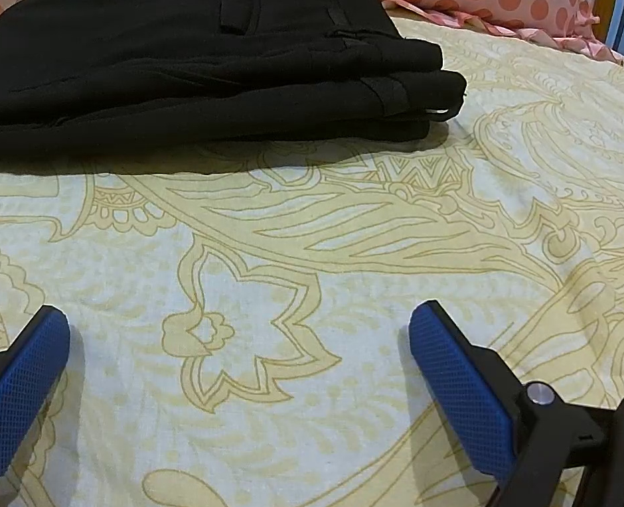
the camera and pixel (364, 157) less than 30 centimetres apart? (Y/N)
Y

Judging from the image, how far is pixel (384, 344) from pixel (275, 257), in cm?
Around 4.7 centimetres, point to point.

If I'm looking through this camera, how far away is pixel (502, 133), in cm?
Approximately 21.2 centimetres.

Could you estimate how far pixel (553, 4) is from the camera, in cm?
35.1 centimetres, roughly.

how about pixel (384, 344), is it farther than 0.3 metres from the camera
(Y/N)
N

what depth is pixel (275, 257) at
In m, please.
Close to 0.140 metres.

